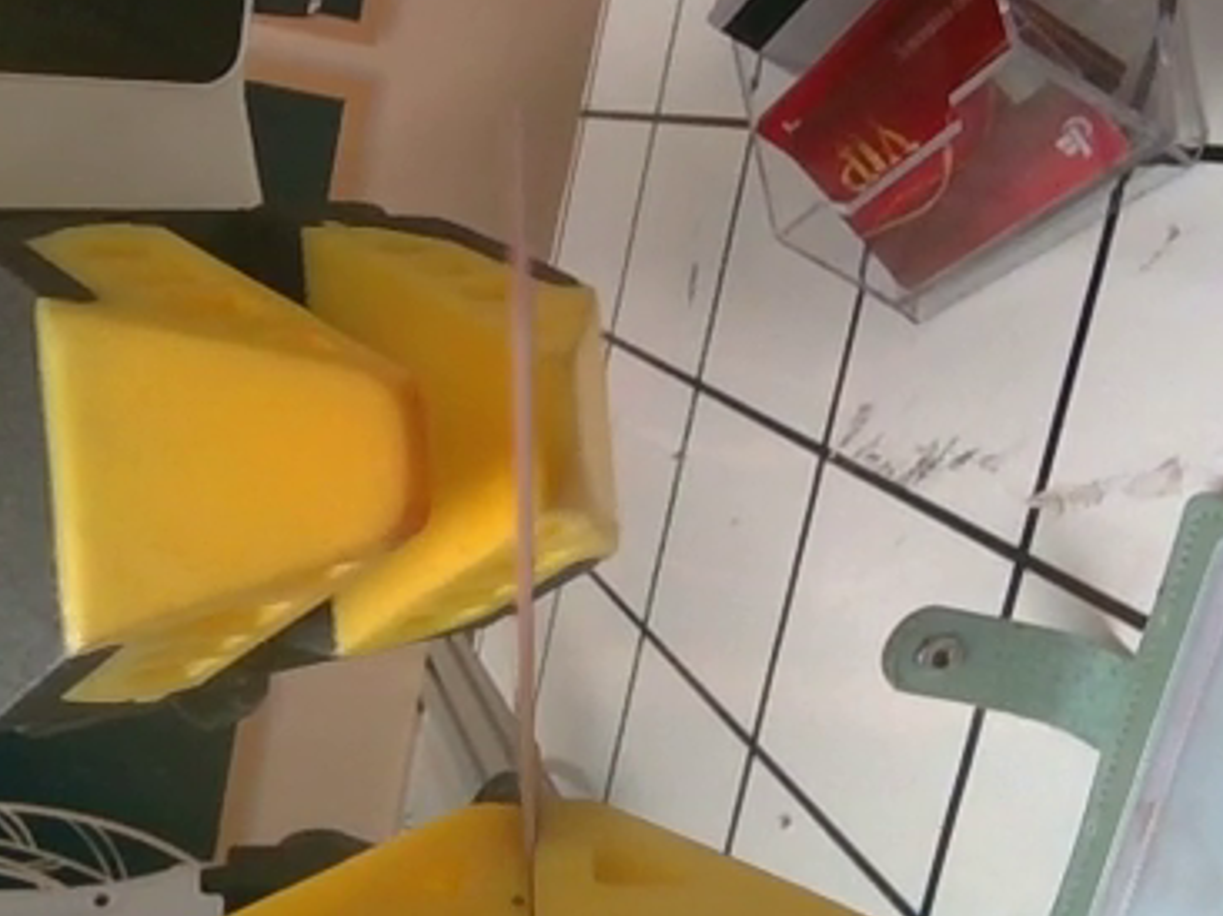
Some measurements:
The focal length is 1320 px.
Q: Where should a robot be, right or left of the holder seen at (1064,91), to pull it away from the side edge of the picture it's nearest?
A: left
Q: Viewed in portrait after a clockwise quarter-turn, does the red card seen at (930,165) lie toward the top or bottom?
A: bottom
